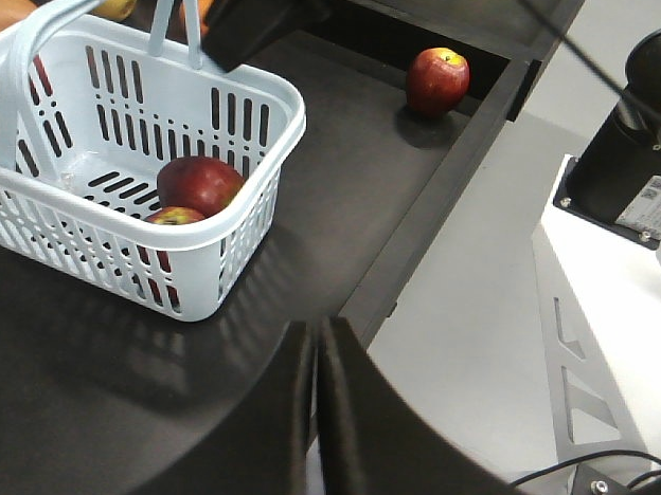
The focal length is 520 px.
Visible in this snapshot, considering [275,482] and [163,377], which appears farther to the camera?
[163,377]

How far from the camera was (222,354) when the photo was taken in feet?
1.44

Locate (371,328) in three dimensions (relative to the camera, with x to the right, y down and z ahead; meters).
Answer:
(0.032, 0.063, 0.411)

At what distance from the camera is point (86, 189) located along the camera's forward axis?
520 millimetres

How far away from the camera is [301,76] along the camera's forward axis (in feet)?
2.34

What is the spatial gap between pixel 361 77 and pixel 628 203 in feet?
1.32

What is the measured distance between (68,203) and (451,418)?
3.297 ft

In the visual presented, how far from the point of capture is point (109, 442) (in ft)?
1.25

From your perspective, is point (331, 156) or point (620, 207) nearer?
point (620, 207)

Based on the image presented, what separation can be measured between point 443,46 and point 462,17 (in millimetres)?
215

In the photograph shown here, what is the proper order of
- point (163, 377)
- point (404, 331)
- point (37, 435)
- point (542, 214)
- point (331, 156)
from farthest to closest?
point (404, 331), point (331, 156), point (542, 214), point (163, 377), point (37, 435)

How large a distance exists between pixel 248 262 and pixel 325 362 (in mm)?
411

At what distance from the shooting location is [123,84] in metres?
0.49

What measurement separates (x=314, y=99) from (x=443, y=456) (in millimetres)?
651

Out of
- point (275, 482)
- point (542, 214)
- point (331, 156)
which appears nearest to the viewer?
point (275, 482)

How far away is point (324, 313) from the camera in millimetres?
480

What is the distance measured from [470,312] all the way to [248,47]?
1134 millimetres

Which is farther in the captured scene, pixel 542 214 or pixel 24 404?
pixel 542 214

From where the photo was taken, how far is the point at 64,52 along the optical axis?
464 millimetres

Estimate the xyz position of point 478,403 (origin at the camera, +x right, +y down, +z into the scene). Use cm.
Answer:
(32.3, 34.2, 117.6)

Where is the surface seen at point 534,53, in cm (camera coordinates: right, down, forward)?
(26.1, -25.0, 67.2)

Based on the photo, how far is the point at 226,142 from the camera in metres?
0.49

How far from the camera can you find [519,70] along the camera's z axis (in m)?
0.64
